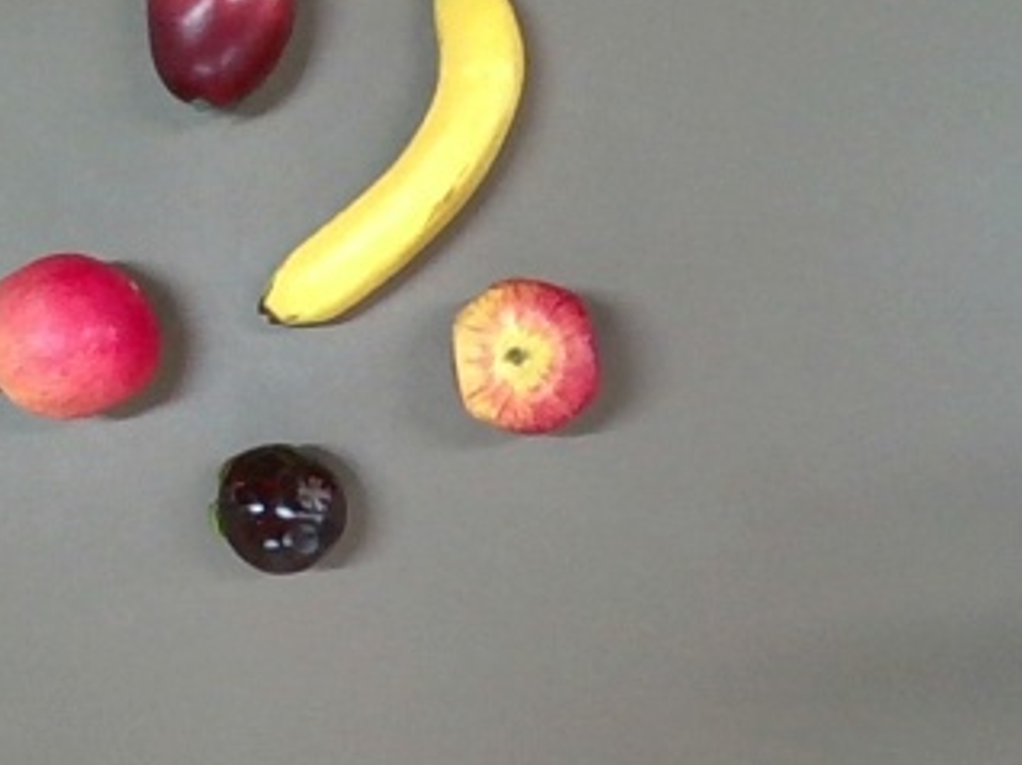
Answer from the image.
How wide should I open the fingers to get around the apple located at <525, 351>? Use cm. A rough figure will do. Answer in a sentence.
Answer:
The true width of the apple located at <525, 351> is 6cm.
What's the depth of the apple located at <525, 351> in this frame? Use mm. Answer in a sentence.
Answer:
From where the picture was taken, the apple located at <525, 351> is about 540mm away.
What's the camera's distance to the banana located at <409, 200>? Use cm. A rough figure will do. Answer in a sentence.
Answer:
The depth of the banana located at <409, 200> is 56cm.
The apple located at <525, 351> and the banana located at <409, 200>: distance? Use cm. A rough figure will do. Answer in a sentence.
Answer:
Measured in 3D, the distance from the apple located at <525, 351> to the banana located at <409, 200> is 9cm.
